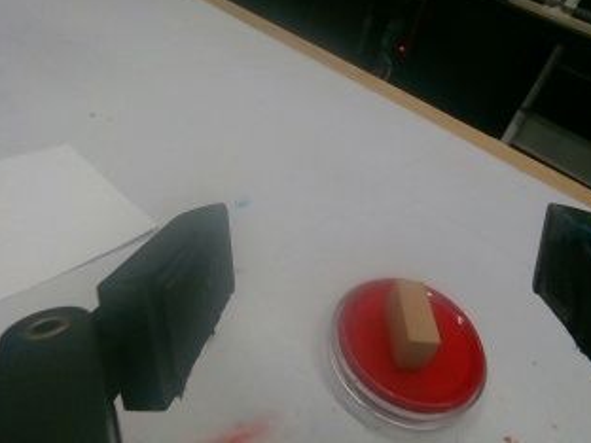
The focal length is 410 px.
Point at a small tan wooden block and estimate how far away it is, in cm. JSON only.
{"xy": [415, 337], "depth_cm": 17.4}
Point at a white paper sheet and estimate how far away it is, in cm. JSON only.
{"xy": [40, 216], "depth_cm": 21.7}
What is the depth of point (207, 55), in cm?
43.7
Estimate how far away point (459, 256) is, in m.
0.288
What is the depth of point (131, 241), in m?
0.220
